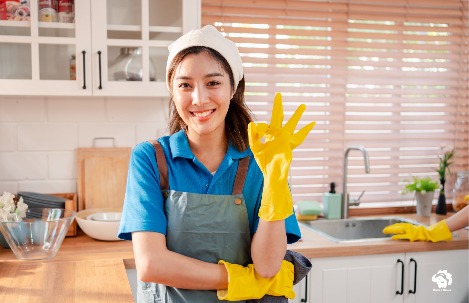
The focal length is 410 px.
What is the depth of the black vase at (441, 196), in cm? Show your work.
Edges: (444, 179), (439, 214)
True size ≈ 21.7 cm
Size in the image = √((444 − 439)² + (214 − 179)²) = 35 px
Depth = focal length × true size / size in the image = 410 × 21.7 / 35 = 254.2 cm
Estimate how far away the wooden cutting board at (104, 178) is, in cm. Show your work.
Edges: (104, 147), (104, 207)
True size ≈ 30.7 cm
Size in the image = 207 − 147 = 60 px
Depth = focal length × true size / size in the image = 410 × 30.7 / 60 = 209.8 cm
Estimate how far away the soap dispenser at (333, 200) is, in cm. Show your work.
Edges: (332, 182), (332, 219)
True size ≈ 21.3 cm
Size in the image = 219 − 182 = 37 px
Depth = focal length × true size / size in the image = 410 × 21.3 / 37 = 236.0 cm
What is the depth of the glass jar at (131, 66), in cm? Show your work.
Edges: (108, 68), (154, 68)
True size ≈ 21.3 cm
Size in the image = 154 − 108 = 46 px
Depth = focal length × true size / size in the image = 410 × 21.3 / 46 = 189.8 cm
